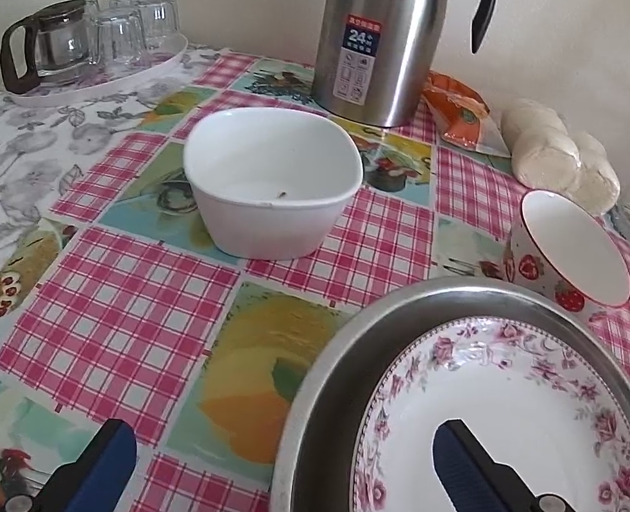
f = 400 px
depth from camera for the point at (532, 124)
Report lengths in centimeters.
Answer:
Looks like 38.3 cm.
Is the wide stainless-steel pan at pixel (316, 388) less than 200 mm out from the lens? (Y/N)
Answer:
Y
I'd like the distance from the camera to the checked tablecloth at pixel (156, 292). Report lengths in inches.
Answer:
The depth is 9.1 in.
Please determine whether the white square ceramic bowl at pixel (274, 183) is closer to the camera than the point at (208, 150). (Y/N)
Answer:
N
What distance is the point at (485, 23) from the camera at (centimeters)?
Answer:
32.0 cm, roughly.
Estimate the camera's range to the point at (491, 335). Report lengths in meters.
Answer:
Maybe 0.190 m.
